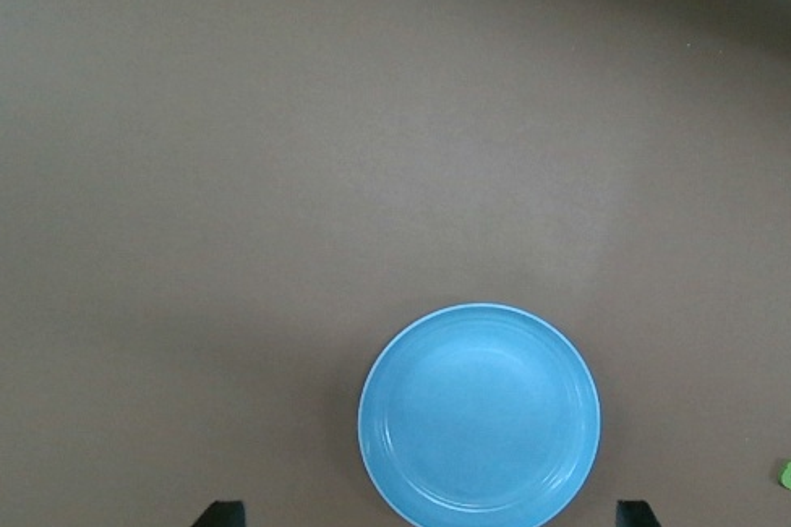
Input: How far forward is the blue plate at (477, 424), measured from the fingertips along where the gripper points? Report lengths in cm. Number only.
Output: 36.0
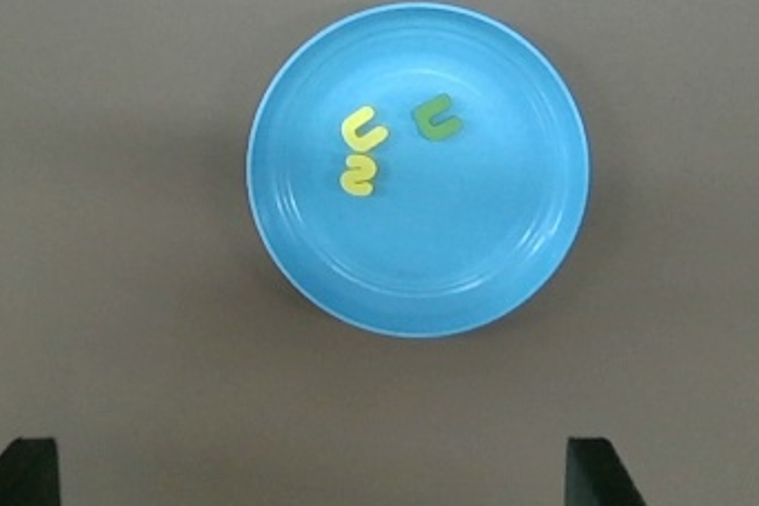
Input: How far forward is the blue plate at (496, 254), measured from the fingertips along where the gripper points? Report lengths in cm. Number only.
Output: 35.5
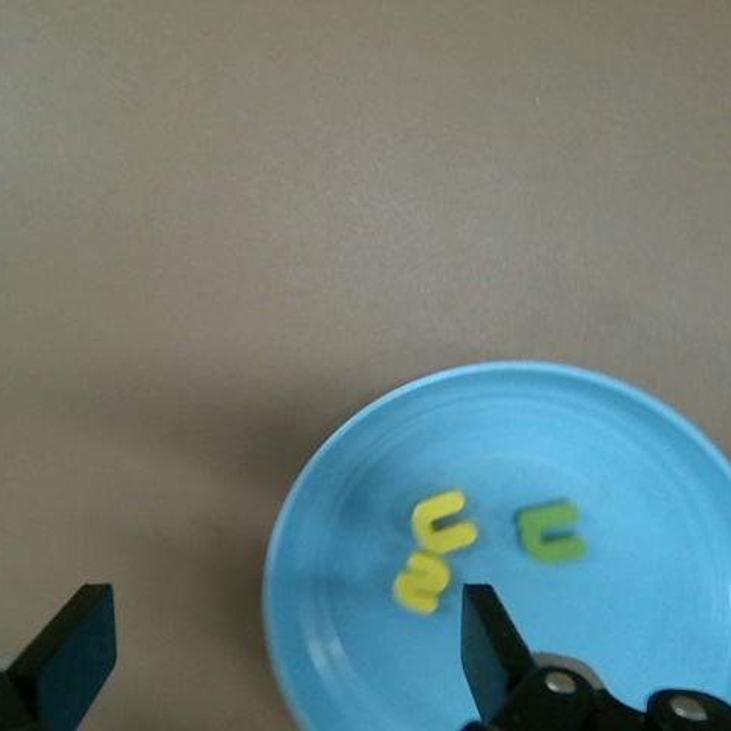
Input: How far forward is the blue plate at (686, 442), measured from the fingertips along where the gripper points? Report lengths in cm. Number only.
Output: 5.9
